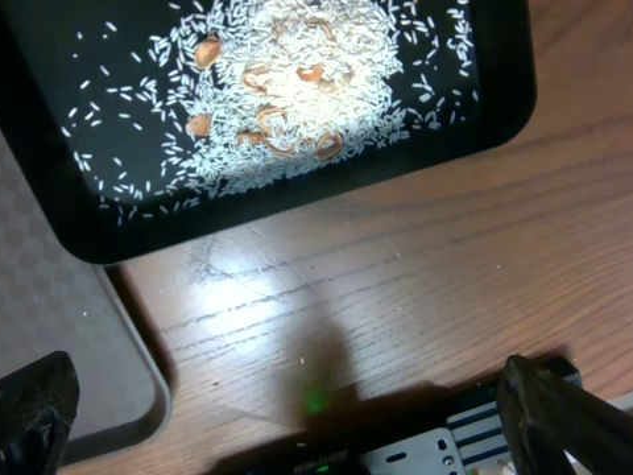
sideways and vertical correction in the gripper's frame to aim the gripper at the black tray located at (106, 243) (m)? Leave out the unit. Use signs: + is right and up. [-0.11, -0.04]
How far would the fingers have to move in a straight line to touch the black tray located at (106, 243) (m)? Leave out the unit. 0.21
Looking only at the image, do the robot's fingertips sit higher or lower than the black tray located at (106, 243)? lower
